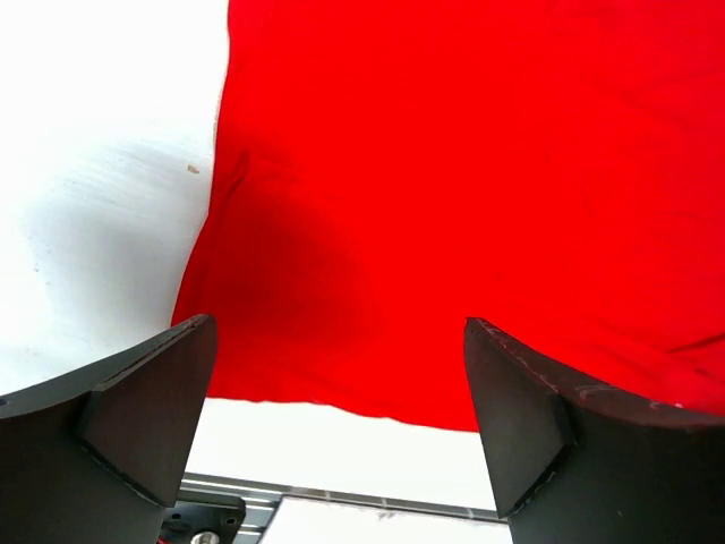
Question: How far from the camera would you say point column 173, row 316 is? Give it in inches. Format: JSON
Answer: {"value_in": 10.3}

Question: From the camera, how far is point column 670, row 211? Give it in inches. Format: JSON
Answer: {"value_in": 12.2}

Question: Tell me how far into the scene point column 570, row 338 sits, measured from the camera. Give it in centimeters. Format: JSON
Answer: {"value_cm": 34.0}

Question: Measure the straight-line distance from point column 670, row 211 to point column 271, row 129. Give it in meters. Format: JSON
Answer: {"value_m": 0.278}

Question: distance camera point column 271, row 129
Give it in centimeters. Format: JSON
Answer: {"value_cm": 22.8}

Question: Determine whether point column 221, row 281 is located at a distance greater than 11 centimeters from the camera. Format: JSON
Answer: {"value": true}

